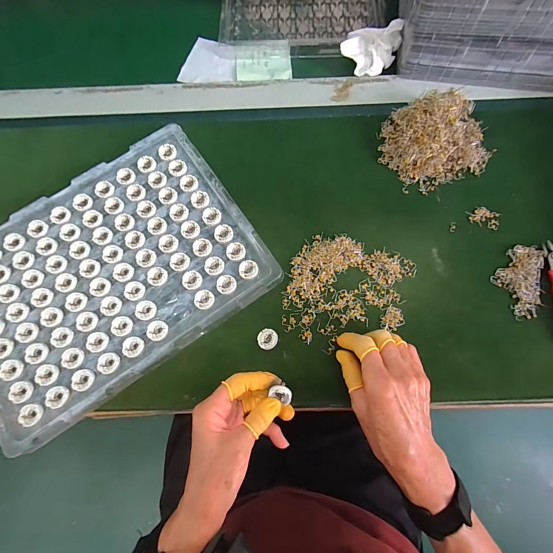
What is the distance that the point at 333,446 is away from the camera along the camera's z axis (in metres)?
0.439

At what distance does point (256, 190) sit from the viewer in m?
0.377

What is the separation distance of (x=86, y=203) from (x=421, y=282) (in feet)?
1.410

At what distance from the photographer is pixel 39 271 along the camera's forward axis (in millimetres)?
344

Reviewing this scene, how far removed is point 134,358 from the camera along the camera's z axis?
0.320m

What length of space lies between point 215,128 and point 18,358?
14.52 inches

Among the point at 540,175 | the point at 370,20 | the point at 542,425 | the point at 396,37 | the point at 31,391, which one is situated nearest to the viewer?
the point at 31,391

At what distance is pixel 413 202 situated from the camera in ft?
1.206

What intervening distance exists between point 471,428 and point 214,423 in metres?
1.176

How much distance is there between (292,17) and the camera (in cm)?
45.4

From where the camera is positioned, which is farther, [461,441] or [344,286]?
[461,441]

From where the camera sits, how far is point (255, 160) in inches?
15.18

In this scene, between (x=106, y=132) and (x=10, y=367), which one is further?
(x=106, y=132)

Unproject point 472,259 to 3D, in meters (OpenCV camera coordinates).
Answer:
(0.238, -0.020, 0.347)

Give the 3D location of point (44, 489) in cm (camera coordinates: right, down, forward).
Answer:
(-89.8, 82.5, 110.6)

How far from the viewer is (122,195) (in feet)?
1.201

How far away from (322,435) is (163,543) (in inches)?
10.33

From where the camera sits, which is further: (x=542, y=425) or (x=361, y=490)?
(x=542, y=425)

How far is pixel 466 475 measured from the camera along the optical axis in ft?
3.272

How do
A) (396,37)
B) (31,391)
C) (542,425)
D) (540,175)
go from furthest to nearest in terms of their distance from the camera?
(542,425)
(396,37)
(540,175)
(31,391)

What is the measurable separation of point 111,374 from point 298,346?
0.209m

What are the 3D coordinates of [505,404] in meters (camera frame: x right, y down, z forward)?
(0.250, 0.140, 0.312)

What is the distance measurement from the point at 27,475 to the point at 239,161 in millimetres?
1457
